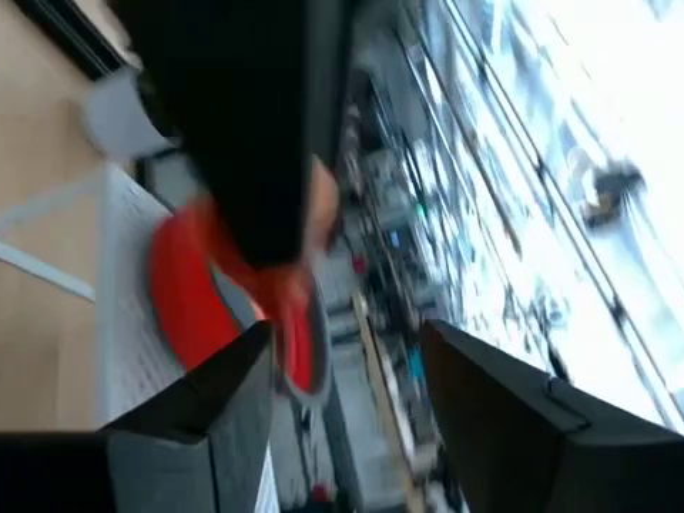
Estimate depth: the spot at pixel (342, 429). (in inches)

120.7 inches

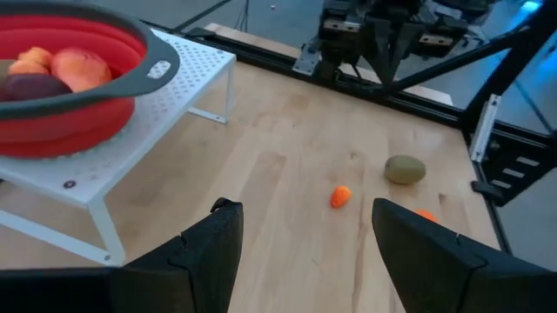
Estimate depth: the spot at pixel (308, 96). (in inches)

26.3 inches

